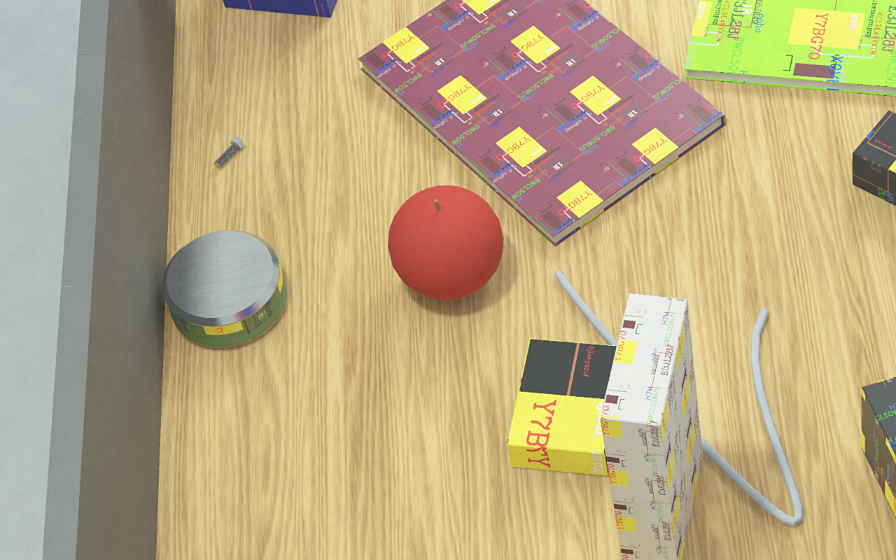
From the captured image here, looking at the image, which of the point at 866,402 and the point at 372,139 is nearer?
the point at 866,402

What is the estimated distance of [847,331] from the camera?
1618 millimetres

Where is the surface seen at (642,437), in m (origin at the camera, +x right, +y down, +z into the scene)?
(0.114, 0.093, 1.398)

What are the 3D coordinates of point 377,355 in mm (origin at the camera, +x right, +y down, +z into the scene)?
(-49, 53, 1661)

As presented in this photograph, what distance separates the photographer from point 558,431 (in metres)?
1.57

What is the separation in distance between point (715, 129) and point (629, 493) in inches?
15.06

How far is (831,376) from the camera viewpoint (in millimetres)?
1598

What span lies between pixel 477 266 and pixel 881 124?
12.03 inches

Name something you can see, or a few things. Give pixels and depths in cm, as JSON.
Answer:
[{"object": "book", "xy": [542, 103], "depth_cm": 176.2}, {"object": "bolt", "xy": [229, 151], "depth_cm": 178.4}]

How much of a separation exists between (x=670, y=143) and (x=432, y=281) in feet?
0.71

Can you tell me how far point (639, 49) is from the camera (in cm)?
178.1

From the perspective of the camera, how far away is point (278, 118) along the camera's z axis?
71.11 inches

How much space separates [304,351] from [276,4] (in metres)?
0.33

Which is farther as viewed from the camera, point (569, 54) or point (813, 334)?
point (569, 54)

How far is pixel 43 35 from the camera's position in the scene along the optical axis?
9.548 ft

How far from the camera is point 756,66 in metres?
1.76

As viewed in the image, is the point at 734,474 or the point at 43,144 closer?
the point at 734,474

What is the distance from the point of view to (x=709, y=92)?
176.3 cm
